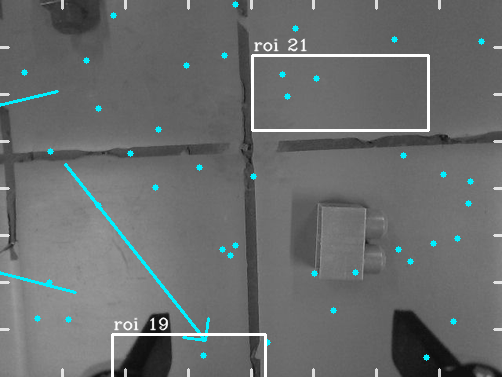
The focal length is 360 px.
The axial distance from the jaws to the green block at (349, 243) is 0.15 m.
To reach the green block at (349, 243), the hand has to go right.
